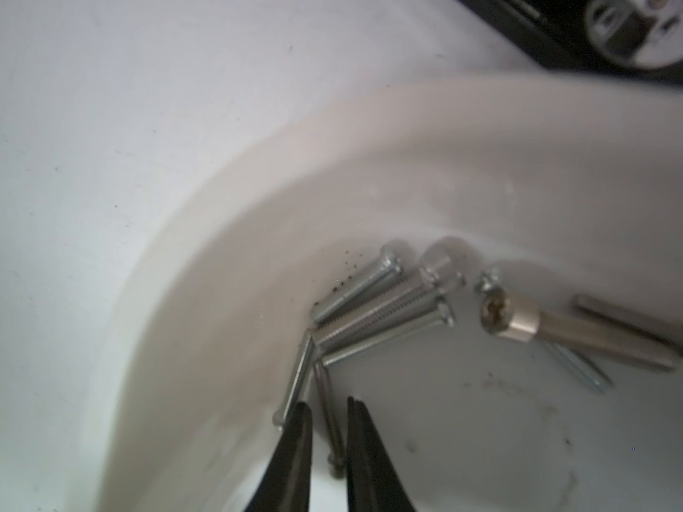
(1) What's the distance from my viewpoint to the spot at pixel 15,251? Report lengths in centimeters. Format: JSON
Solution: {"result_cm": 11.6}
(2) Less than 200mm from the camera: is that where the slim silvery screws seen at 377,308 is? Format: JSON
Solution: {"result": true}
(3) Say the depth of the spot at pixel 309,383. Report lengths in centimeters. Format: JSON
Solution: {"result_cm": 9.5}
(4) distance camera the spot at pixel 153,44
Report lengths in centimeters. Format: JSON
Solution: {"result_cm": 10.1}
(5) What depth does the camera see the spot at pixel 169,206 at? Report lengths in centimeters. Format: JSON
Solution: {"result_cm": 10.4}
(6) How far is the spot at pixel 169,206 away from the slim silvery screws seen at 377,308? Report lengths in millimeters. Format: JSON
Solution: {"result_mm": 84}
